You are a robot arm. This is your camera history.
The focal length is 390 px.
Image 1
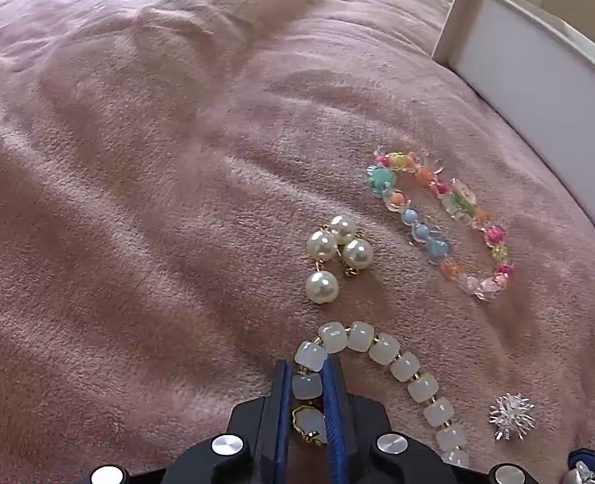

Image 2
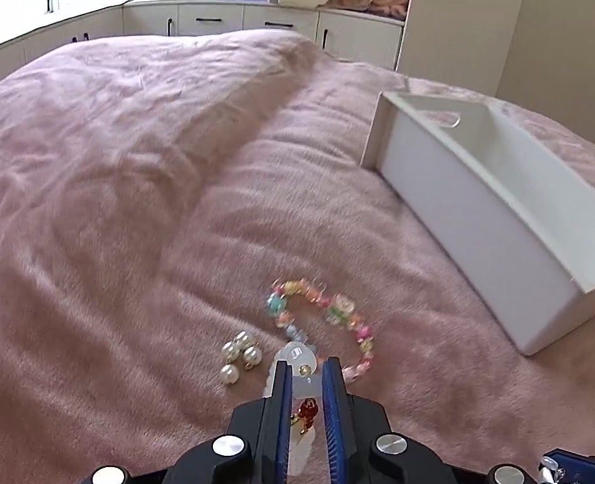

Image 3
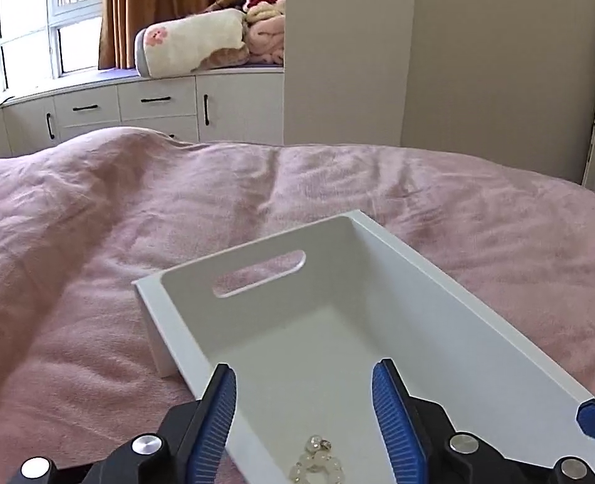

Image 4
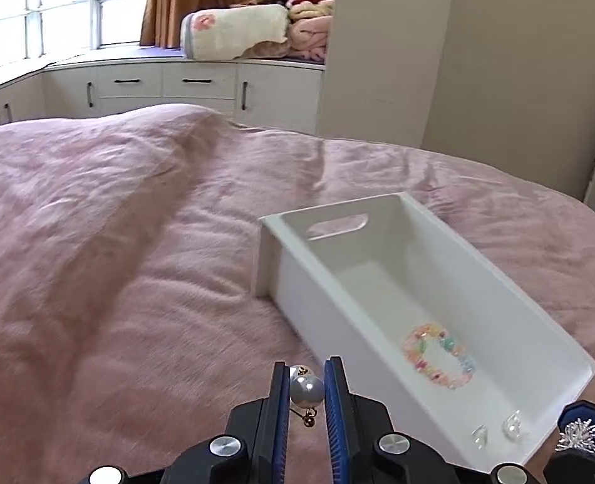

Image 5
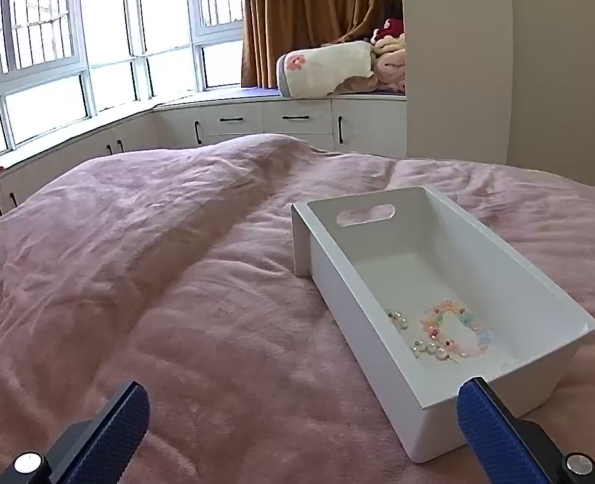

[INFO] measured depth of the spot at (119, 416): 8.7 cm
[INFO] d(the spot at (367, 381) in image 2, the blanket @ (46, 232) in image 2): 27.4 cm
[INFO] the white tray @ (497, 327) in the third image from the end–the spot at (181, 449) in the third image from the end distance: 20.4 cm
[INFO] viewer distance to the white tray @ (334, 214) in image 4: 39.2 cm
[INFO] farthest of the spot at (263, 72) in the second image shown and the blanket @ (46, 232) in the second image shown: the spot at (263, 72) in the second image shown
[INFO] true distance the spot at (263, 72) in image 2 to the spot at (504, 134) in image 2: 36.9 cm
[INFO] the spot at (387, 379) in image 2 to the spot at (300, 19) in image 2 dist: 169.4 cm
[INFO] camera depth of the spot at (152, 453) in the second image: 17.8 cm
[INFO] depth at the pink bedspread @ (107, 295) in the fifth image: 41.6 cm
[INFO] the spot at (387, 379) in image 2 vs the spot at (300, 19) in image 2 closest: the spot at (387, 379) in image 2
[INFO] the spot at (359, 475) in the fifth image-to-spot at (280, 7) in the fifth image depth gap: 167.6 cm
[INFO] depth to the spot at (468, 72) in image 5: 113.9 cm
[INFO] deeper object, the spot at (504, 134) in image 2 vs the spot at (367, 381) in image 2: the spot at (504, 134) in image 2
